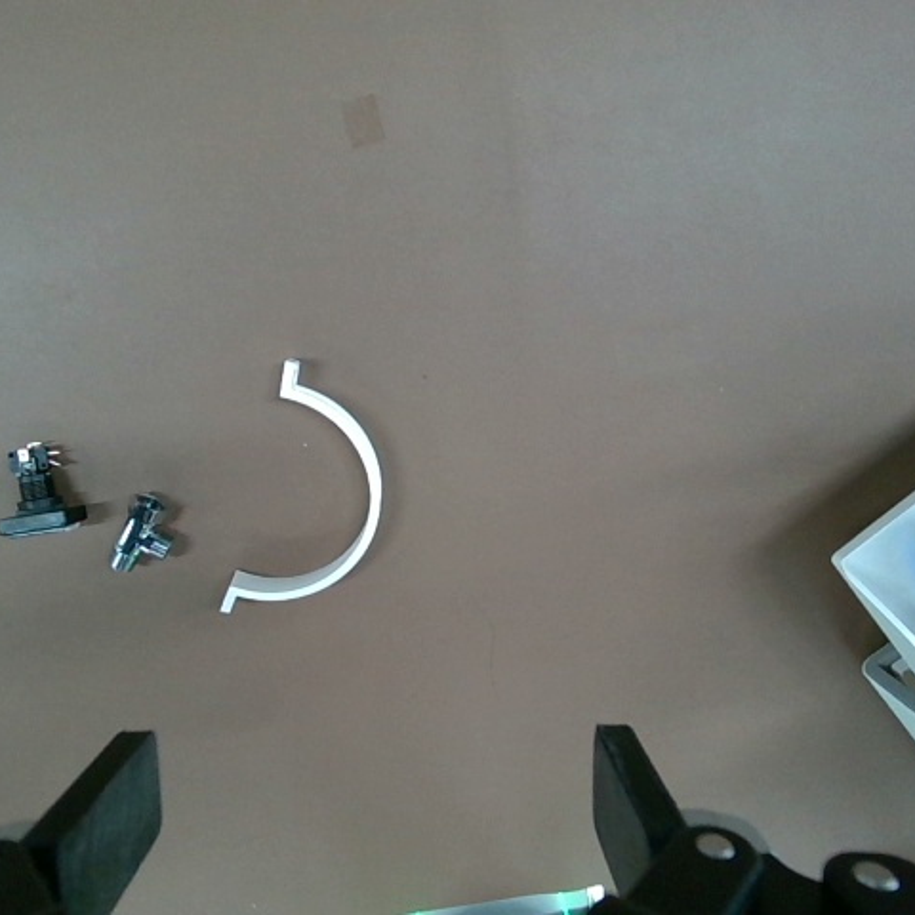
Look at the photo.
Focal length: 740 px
Is the gripper going to be short of the white curved clip even after moving 8 in in the direction it points?
Yes.
What direction, left or right, puts the gripper in line with the white curved clip?
Pretty sure it's left.
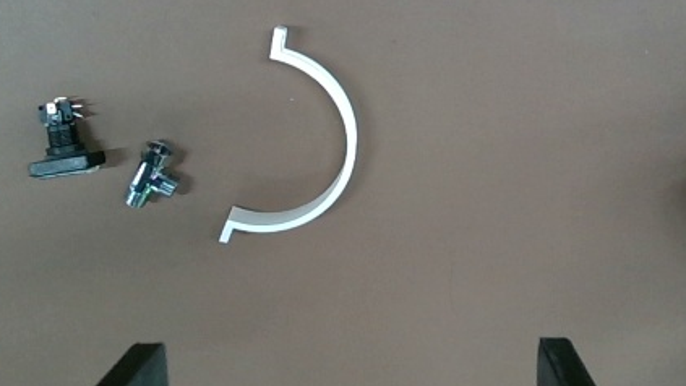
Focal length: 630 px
Is the gripper going to be short of the white curved clip even after moving 20 in in the direction it points?
No.
What direction, left or right, puts the gripper in line with the white curved clip?
Pretty sure it's left.
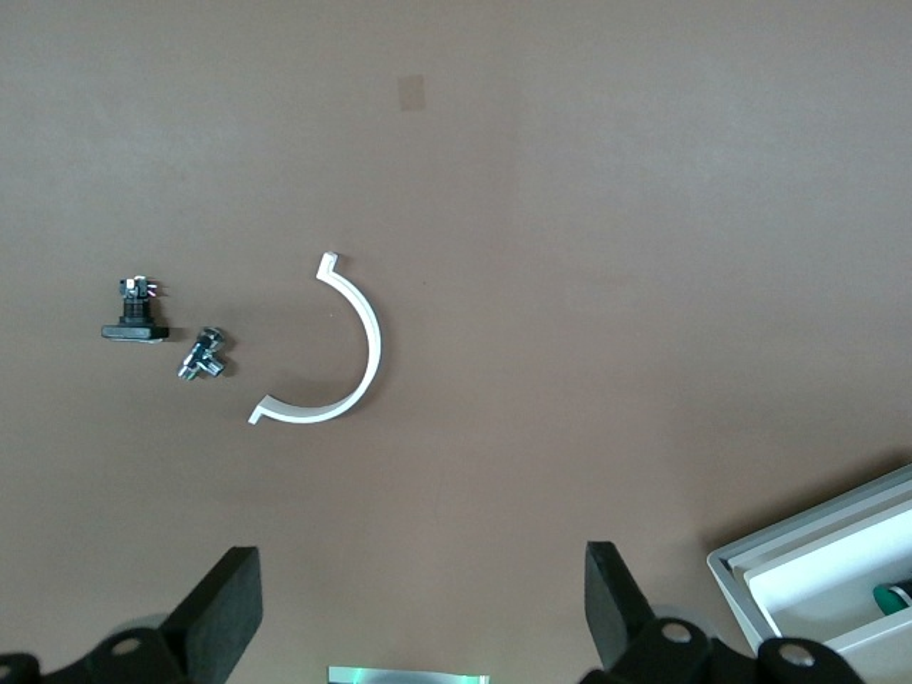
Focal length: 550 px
Is the gripper going to be short of the white curved clip even after moving 8.6 in in the direction it points?
Yes.
What direction, left or right, puts the gripper in line with the white curved clip?
Pretty sure it's left.
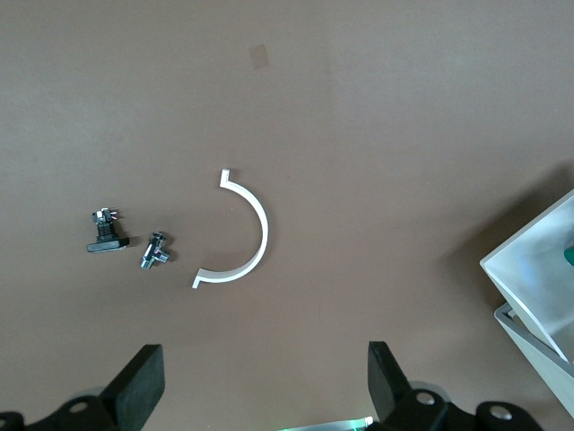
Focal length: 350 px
Is the gripper going to be short of the white curved clip even after moving 9 in in the direction it points?
Yes.
What direction, left or right, puts the gripper in line with the white curved clip?
Pretty sure it's left.
